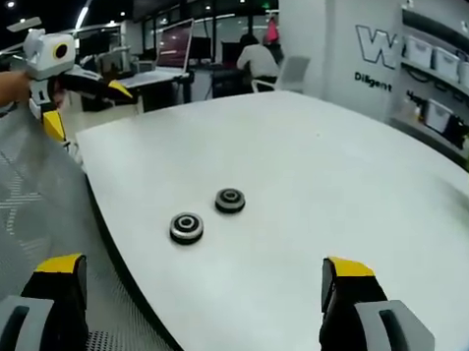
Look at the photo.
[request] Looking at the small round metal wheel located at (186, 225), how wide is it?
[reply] about 0.039 m
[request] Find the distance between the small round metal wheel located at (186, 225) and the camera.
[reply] about 0.242 m
